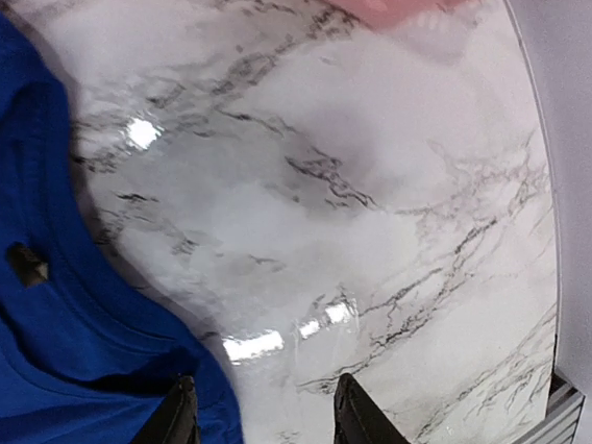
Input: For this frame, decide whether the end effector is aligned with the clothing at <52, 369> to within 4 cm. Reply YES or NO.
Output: NO
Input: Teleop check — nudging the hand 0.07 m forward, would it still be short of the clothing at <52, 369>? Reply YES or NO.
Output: NO
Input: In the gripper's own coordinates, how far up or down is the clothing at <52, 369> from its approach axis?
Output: down by 4.1 cm
